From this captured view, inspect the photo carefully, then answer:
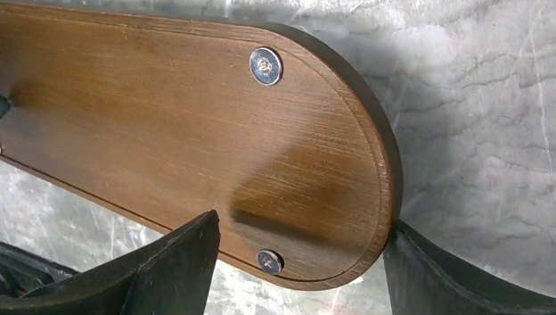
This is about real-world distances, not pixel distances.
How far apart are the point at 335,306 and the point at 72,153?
0.159 metres

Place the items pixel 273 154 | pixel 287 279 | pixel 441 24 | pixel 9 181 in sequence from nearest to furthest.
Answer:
pixel 441 24 < pixel 273 154 < pixel 287 279 < pixel 9 181

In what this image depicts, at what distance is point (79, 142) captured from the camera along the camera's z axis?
20.5cm

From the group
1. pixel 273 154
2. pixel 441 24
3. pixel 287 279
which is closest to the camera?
pixel 441 24

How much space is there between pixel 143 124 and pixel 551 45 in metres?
0.149

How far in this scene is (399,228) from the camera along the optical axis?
0.119 metres

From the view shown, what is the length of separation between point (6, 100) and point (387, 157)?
21.9 centimetres

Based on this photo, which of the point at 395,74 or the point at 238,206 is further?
the point at 238,206

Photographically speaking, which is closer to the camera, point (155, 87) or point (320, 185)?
point (320, 185)

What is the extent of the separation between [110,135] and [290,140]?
0.100 meters

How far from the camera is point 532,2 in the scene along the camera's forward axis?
96 mm

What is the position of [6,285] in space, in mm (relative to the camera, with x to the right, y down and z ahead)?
(-297, 141, 444)

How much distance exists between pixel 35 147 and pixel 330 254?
0.192m

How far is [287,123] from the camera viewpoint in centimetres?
12.5

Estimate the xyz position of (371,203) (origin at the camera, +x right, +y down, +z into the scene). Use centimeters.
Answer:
(3.0, 1.4, 12.0)

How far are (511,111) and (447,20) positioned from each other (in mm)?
32

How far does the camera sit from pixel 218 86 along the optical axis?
0.446 ft

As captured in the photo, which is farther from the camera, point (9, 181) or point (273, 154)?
point (9, 181)

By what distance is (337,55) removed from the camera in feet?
0.384

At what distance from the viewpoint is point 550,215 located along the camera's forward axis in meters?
0.112

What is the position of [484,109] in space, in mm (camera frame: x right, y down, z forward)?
(63, -15, 112)

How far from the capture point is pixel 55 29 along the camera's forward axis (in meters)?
0.179

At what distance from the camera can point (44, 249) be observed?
1.273ft
